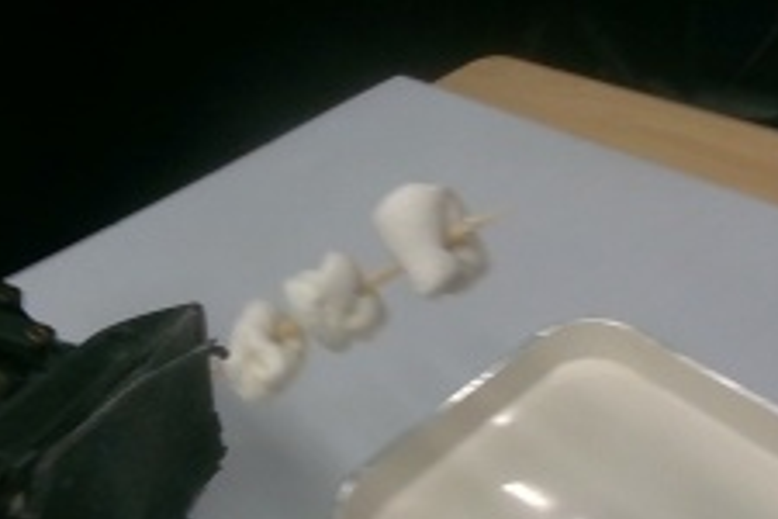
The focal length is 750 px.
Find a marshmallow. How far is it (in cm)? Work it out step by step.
Position in the image: (430, 237)
Opposite edges: (404, 185), (455, 287)
Size in pixels = √((455 - 404)² + (287 - 185)²) = 114 px
True size ≈ 2.6 cm
Distance from the camera = focal length × true size / size in pixels = 750 × 2.6 / 114 = 17.1 cm
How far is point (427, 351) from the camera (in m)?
0.36
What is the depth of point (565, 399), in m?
0.32
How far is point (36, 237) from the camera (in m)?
1.02
